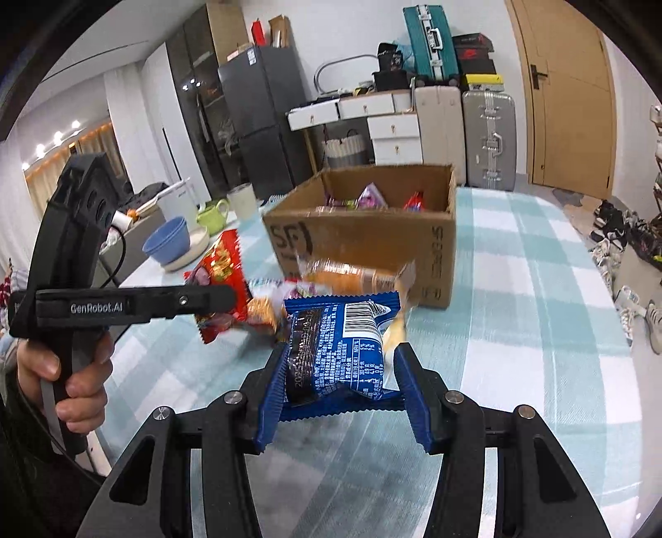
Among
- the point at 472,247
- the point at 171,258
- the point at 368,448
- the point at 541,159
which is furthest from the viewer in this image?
the point at 541,159

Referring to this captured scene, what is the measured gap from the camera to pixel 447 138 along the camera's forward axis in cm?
132.4

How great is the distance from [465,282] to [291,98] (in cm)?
220.3

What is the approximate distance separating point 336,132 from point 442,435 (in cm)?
239.0

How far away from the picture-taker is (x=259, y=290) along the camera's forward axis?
244 mm

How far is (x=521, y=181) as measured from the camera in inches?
63.08

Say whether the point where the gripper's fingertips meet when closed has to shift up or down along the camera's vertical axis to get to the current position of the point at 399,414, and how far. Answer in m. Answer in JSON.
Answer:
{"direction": "down", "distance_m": 0.058}

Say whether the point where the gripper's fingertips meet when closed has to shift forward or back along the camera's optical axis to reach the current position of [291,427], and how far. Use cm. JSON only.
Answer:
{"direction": "forward", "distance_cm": 4.6}

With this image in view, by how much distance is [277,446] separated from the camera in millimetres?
163

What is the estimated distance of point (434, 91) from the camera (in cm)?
113.9

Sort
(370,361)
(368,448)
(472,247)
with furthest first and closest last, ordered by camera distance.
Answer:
(472,247) > (368,448) > (370,361)

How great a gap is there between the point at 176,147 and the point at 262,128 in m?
1.456

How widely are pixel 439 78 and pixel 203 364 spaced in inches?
70.66

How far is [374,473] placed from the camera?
13.7 cm

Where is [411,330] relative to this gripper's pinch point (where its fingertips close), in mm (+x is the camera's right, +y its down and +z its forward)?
(62, 4, 98)

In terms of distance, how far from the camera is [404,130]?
4.623ft

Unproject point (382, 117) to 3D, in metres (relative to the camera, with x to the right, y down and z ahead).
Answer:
(0.255, -1.118, 1.402)

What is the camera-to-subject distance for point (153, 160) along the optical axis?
2.292 meters

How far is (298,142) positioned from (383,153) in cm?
77.8

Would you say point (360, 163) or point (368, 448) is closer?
point (368, 448)

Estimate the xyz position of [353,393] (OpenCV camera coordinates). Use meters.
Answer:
(0.004, 0.046, 0.103)

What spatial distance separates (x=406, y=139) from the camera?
57.06 inches

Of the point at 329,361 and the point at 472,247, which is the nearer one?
the point at 329,361

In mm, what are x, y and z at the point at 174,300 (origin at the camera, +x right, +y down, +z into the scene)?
(-101, 8, 128)

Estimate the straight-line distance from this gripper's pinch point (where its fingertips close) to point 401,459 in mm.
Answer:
91

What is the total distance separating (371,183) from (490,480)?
1.168ft

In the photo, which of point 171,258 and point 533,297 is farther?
point 171,258
